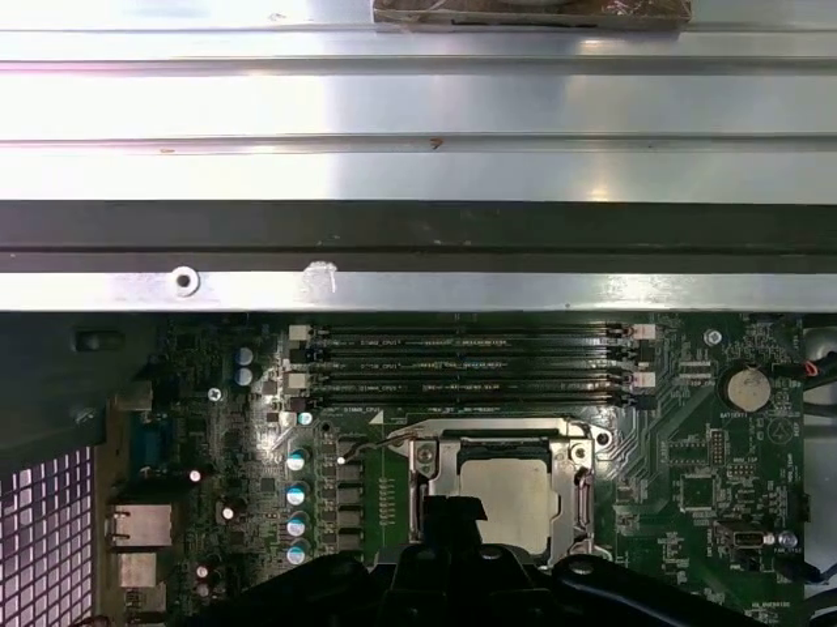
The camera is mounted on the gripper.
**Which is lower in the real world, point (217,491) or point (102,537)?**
Point (217,491) is lower.

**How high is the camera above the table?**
It's 10.7 inches up.

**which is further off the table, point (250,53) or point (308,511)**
Point (308,511) is higher.

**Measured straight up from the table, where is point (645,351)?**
It's 1.9 inches up.

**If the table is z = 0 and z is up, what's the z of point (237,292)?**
It's 7.3 inches up.

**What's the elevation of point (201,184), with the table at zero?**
Its height is 0.0 inches.

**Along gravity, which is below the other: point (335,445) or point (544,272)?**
Point (335,445) is lower.

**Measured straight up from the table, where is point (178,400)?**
Its height is 1.5 inches.

